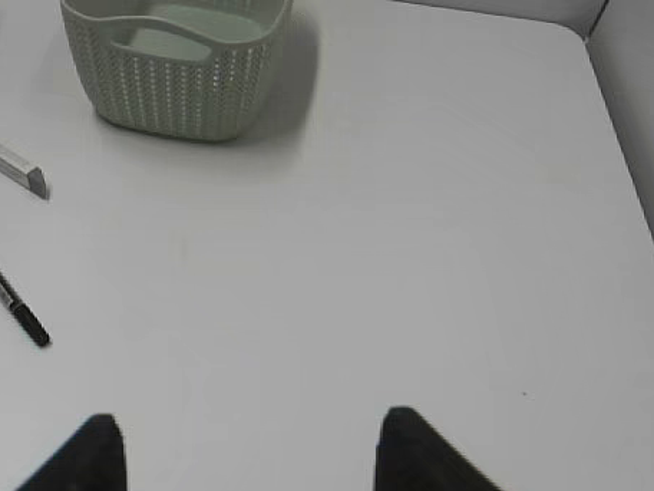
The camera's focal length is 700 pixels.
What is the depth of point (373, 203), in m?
0.489
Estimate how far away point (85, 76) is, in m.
0.480
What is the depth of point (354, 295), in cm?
43.8
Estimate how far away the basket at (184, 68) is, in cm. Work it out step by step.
Physical span ≈ 13.5 cm
Edges: (78, 70), (277, 70)
Apparent span = 277 − 78 = 199 px
Depth = focal length × physical span / apparent span = 700 × 13.5 / 199 = 47.5 cm
